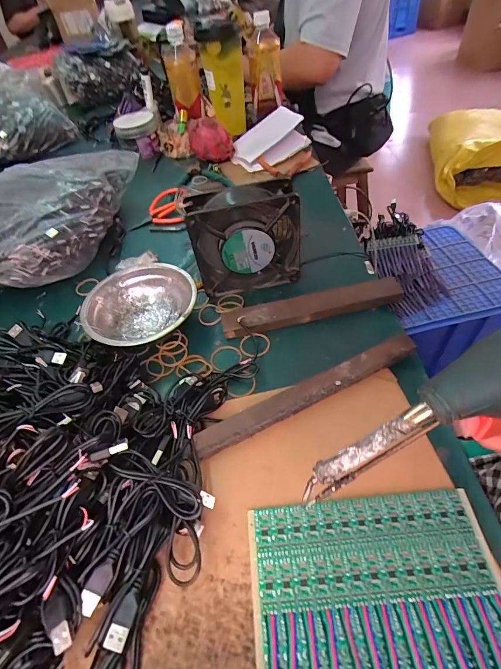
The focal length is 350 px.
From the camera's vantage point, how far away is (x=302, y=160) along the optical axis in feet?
2.024

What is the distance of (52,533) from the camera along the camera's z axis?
0.748ft

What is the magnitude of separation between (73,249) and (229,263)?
23.6 centimetres

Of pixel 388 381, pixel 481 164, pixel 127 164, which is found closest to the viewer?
pixel 388 381

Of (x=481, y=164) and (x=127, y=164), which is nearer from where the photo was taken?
(x=127, y=164)

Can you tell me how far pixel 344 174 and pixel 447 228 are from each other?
15.78 inches

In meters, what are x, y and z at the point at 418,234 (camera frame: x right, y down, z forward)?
(0.487, -0.290, 1.017)

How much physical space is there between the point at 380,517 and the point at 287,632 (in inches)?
3.88

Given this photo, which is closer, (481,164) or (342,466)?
(342,466)

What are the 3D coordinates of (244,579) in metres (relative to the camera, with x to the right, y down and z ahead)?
(-0.004, 0.173, 0.248)

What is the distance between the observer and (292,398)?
315 mm

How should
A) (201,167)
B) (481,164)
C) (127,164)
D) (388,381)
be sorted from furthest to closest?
(481,164)
(201,167)
(127,164)
(388,381)

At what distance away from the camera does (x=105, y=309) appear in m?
0.420

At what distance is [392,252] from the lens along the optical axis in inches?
39.27

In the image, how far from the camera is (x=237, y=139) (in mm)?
734

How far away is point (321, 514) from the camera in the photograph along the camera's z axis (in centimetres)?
26.6

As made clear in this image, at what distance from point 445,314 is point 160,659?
975 millimetres

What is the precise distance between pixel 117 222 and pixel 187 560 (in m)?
0.491

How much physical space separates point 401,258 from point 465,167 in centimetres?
108.2

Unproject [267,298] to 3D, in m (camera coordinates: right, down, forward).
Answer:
(0.022, -0.046, 0.443)

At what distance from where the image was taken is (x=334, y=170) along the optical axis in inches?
44.40

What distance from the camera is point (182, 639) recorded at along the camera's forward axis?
23.1cm

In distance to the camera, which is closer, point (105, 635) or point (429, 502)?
point (105, 635)
